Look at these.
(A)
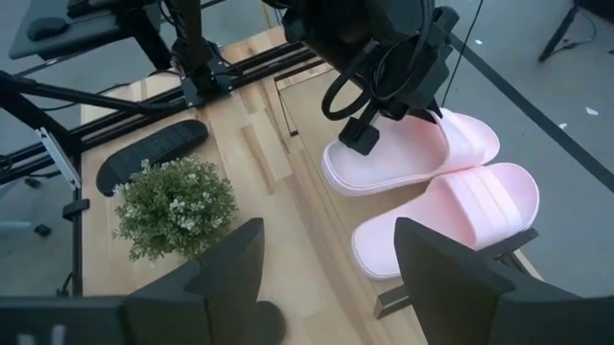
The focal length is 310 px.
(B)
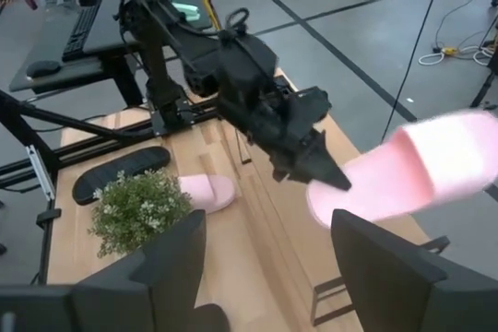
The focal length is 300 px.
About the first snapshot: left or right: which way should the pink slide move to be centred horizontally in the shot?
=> left
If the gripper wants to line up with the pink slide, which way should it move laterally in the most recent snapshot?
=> right
